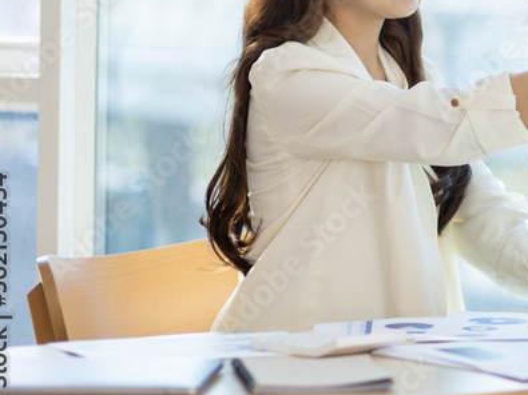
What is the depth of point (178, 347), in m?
4.993
